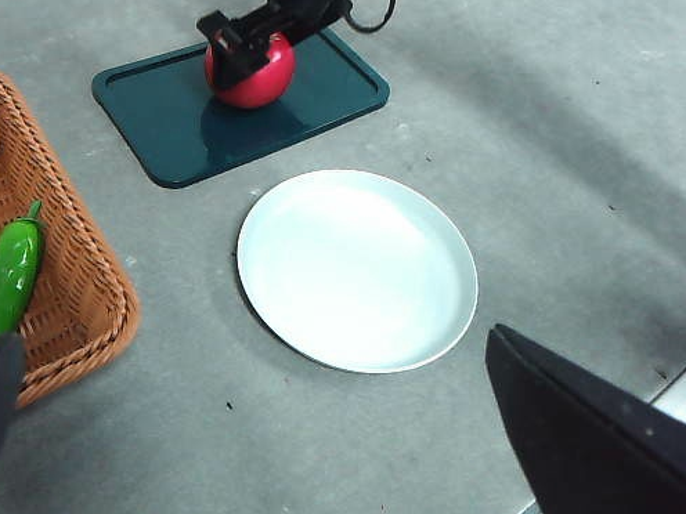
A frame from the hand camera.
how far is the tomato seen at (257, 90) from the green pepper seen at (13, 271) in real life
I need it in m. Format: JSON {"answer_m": 0.265}
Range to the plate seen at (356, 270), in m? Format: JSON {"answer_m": 0.496}
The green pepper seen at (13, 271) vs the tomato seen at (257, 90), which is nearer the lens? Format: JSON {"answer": "green pepper"}
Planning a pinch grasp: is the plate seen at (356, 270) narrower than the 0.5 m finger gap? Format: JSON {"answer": true}
